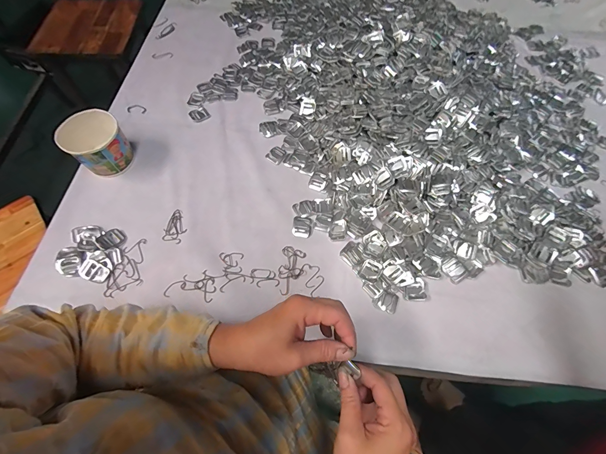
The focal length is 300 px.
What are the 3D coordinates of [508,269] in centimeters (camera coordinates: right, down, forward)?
(31.3, 6.5, 45.7)

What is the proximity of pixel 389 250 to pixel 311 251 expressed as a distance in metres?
0.120

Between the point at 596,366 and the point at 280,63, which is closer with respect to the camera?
the point at 596,366

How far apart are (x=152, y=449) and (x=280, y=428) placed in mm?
203

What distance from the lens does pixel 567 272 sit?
45.6 cm

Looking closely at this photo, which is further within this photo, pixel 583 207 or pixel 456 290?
pixel 583 207

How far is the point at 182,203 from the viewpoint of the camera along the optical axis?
0.512m

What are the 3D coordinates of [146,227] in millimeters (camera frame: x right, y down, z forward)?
(-256, 1, 490)

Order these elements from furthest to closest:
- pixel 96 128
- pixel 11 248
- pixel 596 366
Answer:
pixel 11 248, pixel 96 128, pixel 596 366

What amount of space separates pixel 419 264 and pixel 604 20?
81.9 centimetres

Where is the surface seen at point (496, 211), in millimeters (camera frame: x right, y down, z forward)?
(316, -26, 489)

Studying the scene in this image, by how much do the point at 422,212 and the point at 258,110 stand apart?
14.52 inches

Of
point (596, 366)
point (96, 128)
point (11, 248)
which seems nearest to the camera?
point (596, 366)

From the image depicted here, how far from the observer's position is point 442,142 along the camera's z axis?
1.689ft

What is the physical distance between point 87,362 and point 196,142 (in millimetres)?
403

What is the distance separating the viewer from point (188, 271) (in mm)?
457

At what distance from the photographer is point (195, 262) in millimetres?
464

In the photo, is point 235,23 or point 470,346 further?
point 235,23

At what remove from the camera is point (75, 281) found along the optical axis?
453 mm

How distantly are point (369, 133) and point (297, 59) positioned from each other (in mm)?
254

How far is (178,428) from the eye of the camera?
241mm

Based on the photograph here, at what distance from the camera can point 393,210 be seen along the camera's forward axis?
48.8cm

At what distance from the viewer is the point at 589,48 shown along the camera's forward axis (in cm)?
66.1
